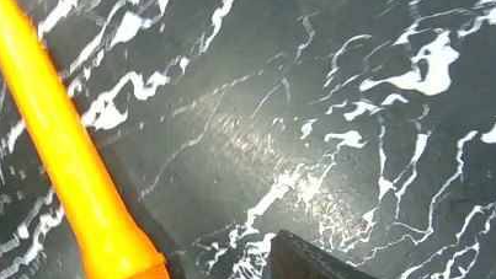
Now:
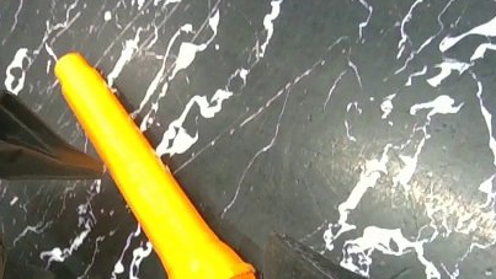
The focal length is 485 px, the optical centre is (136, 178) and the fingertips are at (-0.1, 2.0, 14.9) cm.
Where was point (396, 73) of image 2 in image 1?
[320, 100]
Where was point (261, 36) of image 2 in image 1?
[207, 30]
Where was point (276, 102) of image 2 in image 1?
[210, 100]
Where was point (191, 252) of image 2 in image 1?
[109, 236]
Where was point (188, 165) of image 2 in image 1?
[113, 143]
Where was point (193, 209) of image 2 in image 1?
[115, 192]
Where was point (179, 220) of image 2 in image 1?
[100, 202]
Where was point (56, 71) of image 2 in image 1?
out of view
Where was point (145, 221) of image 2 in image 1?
[67, 197]
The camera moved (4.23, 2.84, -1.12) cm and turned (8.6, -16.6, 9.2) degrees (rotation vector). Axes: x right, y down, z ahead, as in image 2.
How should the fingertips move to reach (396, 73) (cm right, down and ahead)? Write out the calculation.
Same point in image 1: (320, 100)
Lens distortion: small
Without the rotation = (320, 100) rotated by (-8.6, 16.6, -9.2) degrees = (488, 122)
Shift in x = 488 - 396 = 92 px
Pixels from centre = 488 - 136 = 352 px
Depth = (focal length · move right - pixels from centre · move ahead) / shift = (485 · 4.23 - 352 · (-1.12)) / 92 = (2051.55 - (-394.24)) / 92 = 2445.79 / 92 = 26.6 cm
Right of the camera ≈ 14.5 cm
Down from the camera ≈ -5.8 cm
Offset = (right, down, depth) - fingertips = (14.5, -5.8, 26.6) - (-0.1, 2.0, 14.9) = (14.6, -7.8, 11.7) cm
Between the fingers? no
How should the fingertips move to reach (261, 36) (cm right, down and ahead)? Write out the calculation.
Same point in image 1: (207, 30)
Lens distortion: small
Without the rotation = (207, 30) rotated by (-8.6, 16.6, -9.2) degrees = (334, 77)
Shift in x = 334 - 261 = 73 px
Pixels from centre = 334 - 136 = 198 px
Depth = (focal length · move right - pixels from centre · move ahead) / shift = (485 · 4.23 - 198 · (-1.12)) / 73 = (2051.55 - (-221.76)) / 73 = 2273.31 / 73 = 31.1 cm
Right of the camera = (x - centre x) · depth / focal length = (261 - 136) · 31.1 / 485 = 8.0 cm
Down from the camera = (y - centre y) · depth / focal length = (36 - 178) · 31.1 / 485 = -9.1 cm
Offset = (right, down, depth) - fingertips = (8.0, -9.1, 31.1) - (-0.1, 2.0, 14.9) = (8.1, -11.1, 16.2) cm
Between the fingers? no
